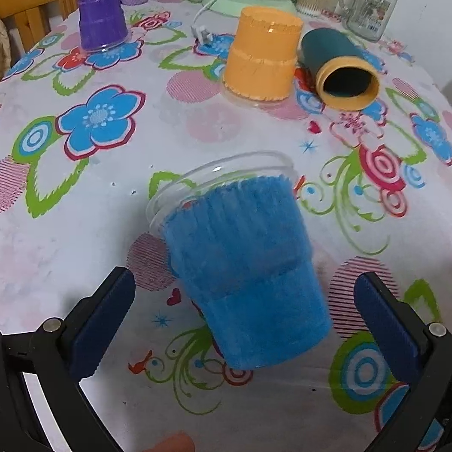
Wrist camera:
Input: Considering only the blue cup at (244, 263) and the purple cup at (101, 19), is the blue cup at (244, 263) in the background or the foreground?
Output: the foreground
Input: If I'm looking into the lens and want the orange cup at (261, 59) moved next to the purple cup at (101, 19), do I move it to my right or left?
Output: right
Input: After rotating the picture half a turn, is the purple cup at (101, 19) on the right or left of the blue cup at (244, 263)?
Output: right
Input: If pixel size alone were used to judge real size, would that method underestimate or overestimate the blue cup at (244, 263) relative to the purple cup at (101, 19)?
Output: overestimate
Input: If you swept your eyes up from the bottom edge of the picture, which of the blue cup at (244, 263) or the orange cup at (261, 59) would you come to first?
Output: the blue cup
